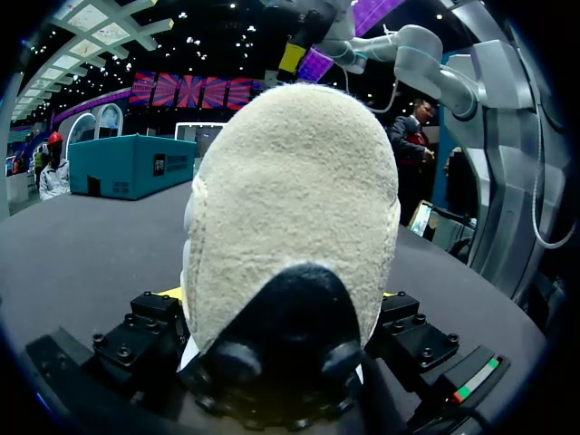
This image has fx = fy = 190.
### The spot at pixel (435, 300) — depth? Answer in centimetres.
13.8 cm

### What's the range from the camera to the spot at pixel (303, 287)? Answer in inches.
1.7 in

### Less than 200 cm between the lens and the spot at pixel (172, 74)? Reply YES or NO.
NO

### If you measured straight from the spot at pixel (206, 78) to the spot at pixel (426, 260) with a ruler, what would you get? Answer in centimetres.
571.1 cm

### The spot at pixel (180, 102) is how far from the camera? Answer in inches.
151.9 in

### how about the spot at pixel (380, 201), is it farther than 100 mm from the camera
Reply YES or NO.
NO

